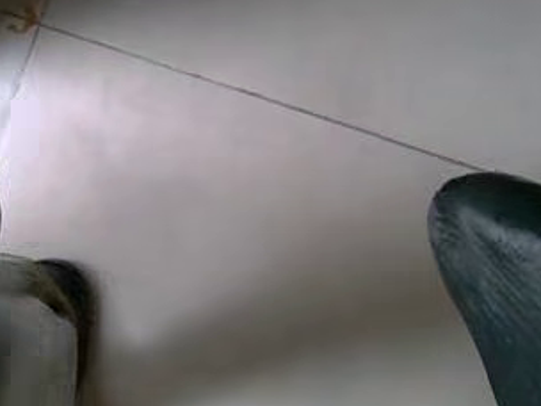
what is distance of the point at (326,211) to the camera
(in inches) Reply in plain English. That's 24.9 inches.
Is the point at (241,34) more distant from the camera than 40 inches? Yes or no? No
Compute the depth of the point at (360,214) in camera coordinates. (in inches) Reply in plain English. Somewhere near 25.0 inches.
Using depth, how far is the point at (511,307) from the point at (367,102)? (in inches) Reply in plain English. Around 22.0 inches, point to point.
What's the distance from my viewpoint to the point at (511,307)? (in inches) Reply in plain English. Estimated at 3.5 inches.
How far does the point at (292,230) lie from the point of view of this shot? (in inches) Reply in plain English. Approximately 24.7 inches.
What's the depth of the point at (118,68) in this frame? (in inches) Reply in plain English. 23.9 inches from the camera.
